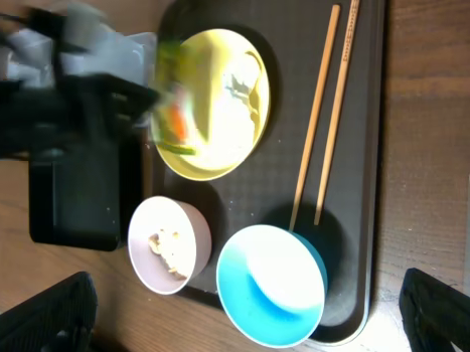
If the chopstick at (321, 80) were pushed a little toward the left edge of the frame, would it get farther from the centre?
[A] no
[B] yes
A
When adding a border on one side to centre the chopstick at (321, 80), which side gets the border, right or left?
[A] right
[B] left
A
